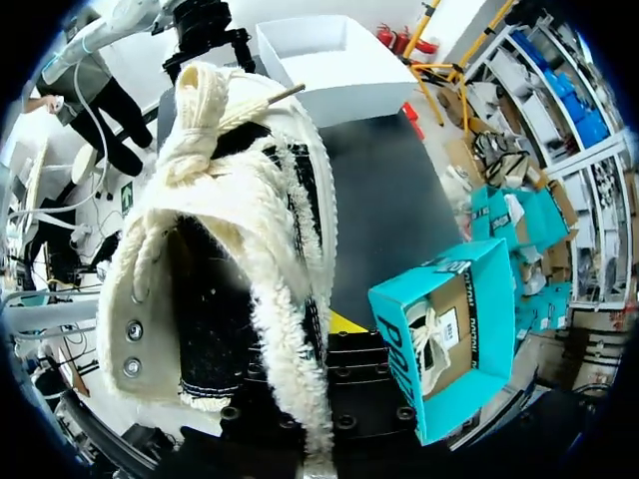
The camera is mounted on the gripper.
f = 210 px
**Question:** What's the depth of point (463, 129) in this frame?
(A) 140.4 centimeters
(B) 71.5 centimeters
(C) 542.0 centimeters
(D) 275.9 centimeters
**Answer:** A

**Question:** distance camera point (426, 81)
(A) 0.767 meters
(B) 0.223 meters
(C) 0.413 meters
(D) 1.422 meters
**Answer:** D

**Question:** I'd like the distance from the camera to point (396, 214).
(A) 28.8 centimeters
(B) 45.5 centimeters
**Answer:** B

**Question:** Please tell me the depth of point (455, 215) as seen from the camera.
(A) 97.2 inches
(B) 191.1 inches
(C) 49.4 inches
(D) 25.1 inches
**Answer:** C

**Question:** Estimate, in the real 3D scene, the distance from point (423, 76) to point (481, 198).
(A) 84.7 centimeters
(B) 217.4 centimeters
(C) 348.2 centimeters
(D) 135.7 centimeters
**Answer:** D

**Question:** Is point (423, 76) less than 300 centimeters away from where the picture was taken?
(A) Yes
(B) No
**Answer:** A

